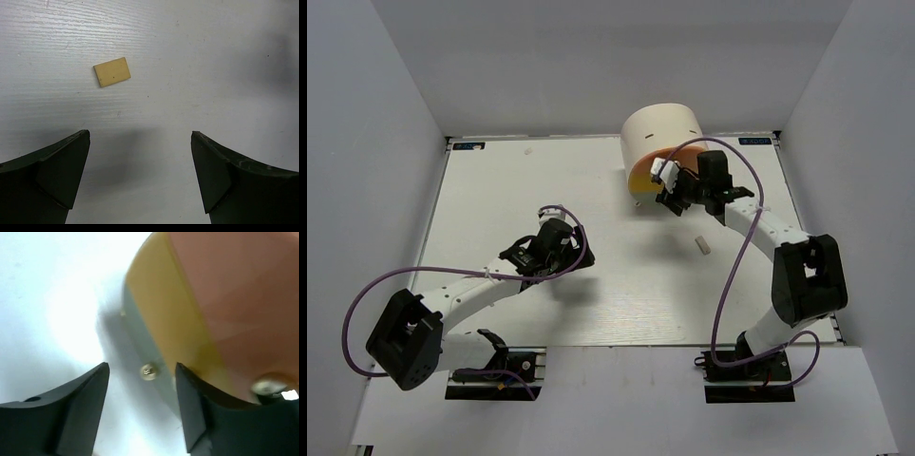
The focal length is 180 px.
### L/R offset to the yellow drawer at column 158, row 316 from the tips?
1.4 cm to the right

### How far in front of the end effector tip, along its axis, is the yellow drawer at column 158, row 316?
around 3.5 cm

